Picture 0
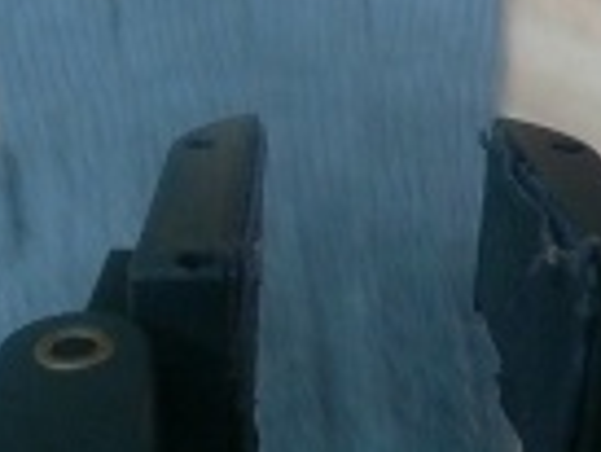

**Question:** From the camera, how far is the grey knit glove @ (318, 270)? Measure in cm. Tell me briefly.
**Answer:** Estimated at 14.8 centimeters.

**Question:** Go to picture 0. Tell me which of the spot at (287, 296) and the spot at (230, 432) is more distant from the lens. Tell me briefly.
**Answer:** It would be the spot at (287, 296).

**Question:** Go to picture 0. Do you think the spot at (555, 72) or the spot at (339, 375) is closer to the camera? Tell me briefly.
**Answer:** The closer one is the spot at (339, 375).

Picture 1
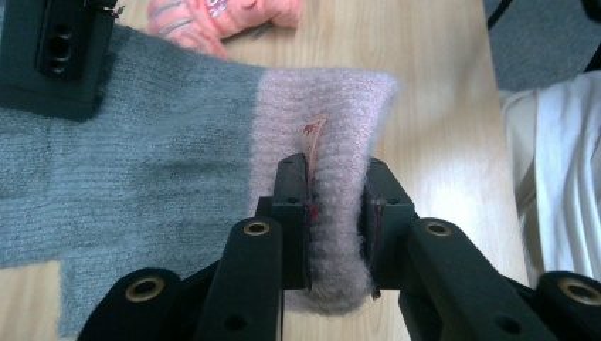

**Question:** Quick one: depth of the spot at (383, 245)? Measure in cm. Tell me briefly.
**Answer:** About 7.9 centimeters from the camera.

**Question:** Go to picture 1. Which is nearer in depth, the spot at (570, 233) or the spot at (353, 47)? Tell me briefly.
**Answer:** The spot at (570, 233) is closest.

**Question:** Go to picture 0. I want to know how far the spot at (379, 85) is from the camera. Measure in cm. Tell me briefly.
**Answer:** 16.4 centimeters or so.

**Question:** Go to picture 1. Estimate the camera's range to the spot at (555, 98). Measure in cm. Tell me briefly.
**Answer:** That's 33.7 centimeters.

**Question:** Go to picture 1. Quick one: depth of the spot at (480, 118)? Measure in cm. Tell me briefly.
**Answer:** About 30.8 centimeters.

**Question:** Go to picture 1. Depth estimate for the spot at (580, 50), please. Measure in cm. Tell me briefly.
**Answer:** 95.3 centimeters, roughly.

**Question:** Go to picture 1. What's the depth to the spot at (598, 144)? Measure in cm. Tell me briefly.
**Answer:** The depth is 30.1 centimeters.

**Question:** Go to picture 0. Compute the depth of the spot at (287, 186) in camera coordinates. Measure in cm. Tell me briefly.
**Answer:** I'd estimate 15.7 centimeters.

